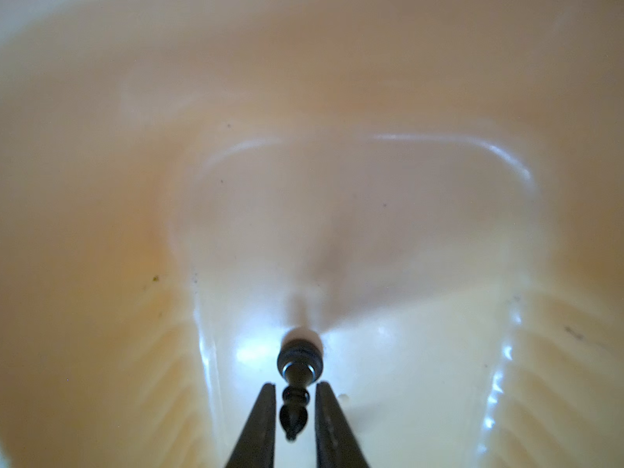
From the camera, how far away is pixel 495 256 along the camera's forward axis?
0.102 meters

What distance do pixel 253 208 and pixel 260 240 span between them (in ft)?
0.039

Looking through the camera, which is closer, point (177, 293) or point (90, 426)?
point (90, 426)

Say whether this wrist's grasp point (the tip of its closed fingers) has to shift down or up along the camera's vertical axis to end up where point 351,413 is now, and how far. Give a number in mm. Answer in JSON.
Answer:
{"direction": "down", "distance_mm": 24}

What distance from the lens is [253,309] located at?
0.355 feet

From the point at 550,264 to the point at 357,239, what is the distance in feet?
0.222

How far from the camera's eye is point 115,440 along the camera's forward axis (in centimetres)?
7.6

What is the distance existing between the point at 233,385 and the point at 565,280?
0.446 feet

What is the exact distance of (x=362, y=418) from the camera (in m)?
0.123

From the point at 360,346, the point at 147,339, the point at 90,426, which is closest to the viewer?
the point at 90,426

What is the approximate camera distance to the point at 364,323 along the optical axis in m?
0.109

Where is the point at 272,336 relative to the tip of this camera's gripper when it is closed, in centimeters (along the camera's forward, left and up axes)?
(2.0, 1.0, 1.3)

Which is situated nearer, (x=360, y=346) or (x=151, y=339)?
(x=151, y=339)

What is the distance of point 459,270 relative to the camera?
10.3cm

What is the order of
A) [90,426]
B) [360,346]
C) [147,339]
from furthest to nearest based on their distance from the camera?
[360,346]
[147,339]
[90,426]

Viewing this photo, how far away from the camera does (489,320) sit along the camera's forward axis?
109 mm

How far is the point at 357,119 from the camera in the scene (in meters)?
0.087

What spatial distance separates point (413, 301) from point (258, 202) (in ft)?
0.234

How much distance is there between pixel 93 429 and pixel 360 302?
0.311 feet

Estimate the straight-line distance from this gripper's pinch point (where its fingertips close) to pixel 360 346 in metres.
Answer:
0.036

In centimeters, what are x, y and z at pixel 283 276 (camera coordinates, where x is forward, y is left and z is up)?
(10.4, 1.2, -1.6)

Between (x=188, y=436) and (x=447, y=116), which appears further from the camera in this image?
(x=188, y=436)

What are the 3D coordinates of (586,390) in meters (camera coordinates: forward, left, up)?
(0.088, -0.088, -0.047)

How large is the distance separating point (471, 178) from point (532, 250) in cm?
3.5

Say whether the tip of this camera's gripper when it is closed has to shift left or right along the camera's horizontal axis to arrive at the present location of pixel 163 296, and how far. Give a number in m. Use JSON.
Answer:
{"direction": "left", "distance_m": 0.050}

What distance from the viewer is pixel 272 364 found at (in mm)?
115

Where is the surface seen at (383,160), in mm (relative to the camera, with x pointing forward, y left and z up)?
(92, -24, 23)
